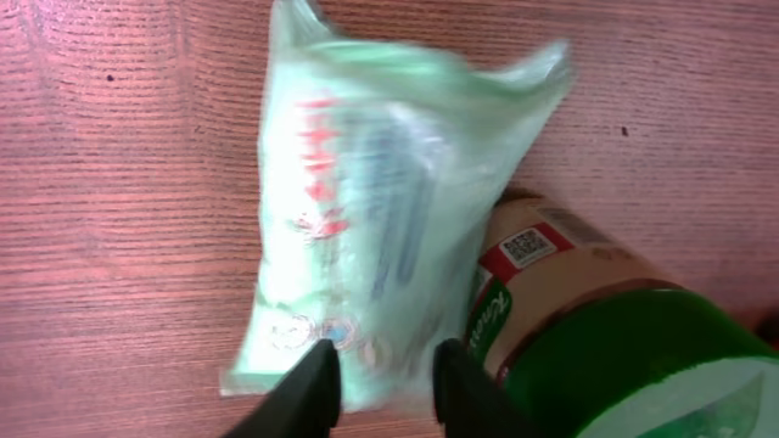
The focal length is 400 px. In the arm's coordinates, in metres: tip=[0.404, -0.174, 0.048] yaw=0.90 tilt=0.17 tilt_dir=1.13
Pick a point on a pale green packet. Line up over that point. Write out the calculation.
Pale green packet: at (398, 134)
Where the gripper would land: (376, 310)
Error right in the picture: about 0.008 m
Error up in the picture: about 0.047 m
Picture right, in the arm's axes = (cos(yaw), sin(yaw)) = (cos(0.90), sin(0.90)) = (0.622, 0.783)
Picture up, in the arm's axes = (-sin(yaw), cos(yaw)) = (-0.783, 0.622)
Move = error right * picture right + error up * picture up = 0.008 * (0.622, 0.783) + 0.047 * (-0.783, 0.622) = (-0.032, 0.035) m
Target = tip + move = (0.404, -0.174) + (-0.032, 0.035) = (0.372, -0.139) m
Length of the move = sqrt((-0.032)^2 + 0.035^2) = 0.047 m
Lined up already (within 0.02 m)? 0.047 >= 0.02, so no
